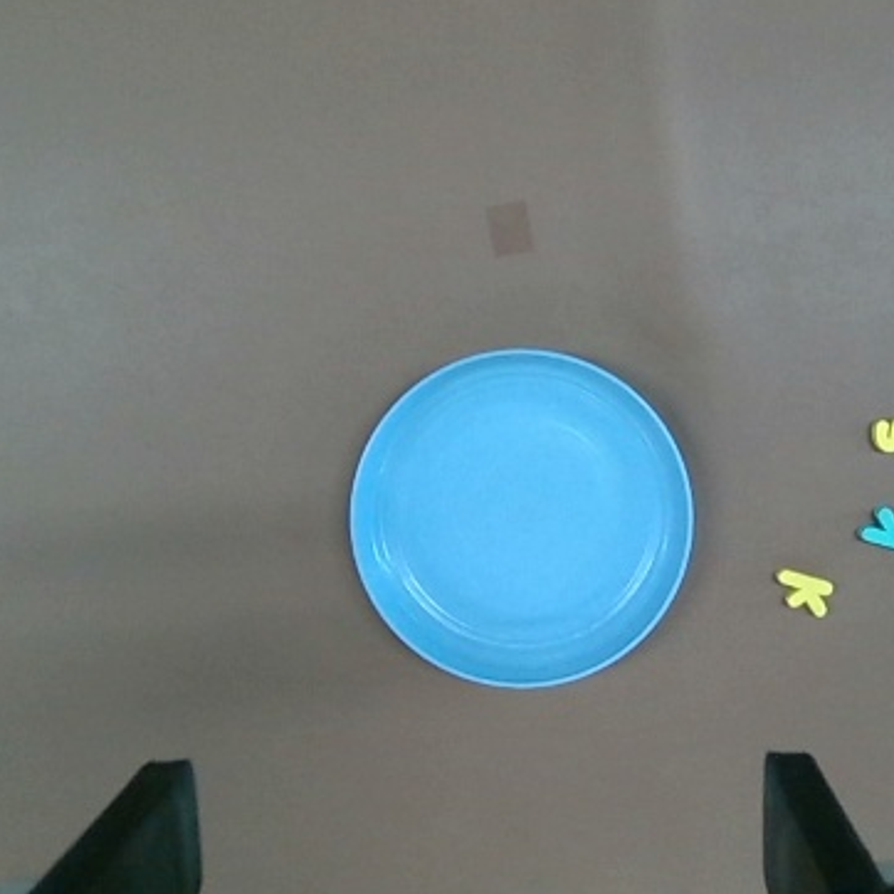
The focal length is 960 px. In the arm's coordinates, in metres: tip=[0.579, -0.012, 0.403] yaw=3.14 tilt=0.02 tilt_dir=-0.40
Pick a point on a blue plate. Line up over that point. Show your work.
Blue plate: at (519, 490)
Spot straight below the gripper: (541, 463)
Gap right in the picture ~ -0.013 m
Gap up in the picture ~ -0.016 m
Picture right, in the arm's axes = (cos(yaw), sin(yaw)) = (cos(3.14), sin(3.14)) = (-1.000, 0.002)
Picture up, in the arm's axes = (-sin(yaw), cos(yaw)) = (-0.002, -1.000)
Move = gap right * picture right + gap up * picture up = -0.013 * (-1.000, 0.002) + (-0.016) * (-0.002, -1.000) = (0.013, 0.016) m
Target = tip + move = (0.579, -0.012) + (0.013, 0.016) = (0.592, 0.004) m
Distance to move = sqrt(0.013**2 + 0.016**2) = 0.021 m
Lined up to begin with (within 0.02 m)? 0.021 >= 0.02, so no
